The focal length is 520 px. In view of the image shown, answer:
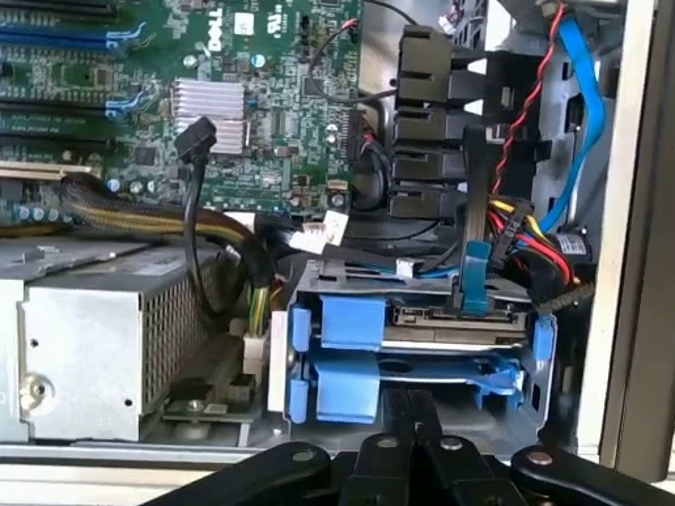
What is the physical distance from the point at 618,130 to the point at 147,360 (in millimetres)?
214

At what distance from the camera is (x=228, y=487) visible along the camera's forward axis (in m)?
0.09

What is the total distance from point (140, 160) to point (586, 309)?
0.930 feet

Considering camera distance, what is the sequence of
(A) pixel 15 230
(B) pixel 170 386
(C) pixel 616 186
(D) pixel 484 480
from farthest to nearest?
(A) pixel 15 230
(B) pixel 170 386
(C) pixel 616 186
(D) pixel 484 480

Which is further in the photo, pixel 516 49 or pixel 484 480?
pixel 516 49

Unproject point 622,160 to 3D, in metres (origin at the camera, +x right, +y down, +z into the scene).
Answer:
(0.114, -0.037, 0.199)

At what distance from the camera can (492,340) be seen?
0.23 meters

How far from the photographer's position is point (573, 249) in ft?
0.76

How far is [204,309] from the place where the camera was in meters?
0.28

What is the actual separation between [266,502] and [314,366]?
13.5cm

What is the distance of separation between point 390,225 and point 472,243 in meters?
0.17

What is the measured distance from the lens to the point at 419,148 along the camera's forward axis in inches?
10.86

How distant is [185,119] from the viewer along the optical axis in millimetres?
339

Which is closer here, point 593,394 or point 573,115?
point 593,394

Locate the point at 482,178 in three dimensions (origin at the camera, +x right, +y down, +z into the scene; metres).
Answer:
(0.053, -0.027, 0.187)

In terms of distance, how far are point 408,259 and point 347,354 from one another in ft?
0.23

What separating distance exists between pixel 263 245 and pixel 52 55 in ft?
0.63

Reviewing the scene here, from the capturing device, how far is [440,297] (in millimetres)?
233

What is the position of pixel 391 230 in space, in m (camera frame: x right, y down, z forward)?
(0.037, -0.015, 0.345)

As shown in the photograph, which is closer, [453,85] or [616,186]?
[616,186]

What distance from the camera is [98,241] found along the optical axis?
1.104ft

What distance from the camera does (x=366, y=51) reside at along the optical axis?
34.9cm

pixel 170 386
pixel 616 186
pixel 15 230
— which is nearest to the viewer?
pixel 616 186
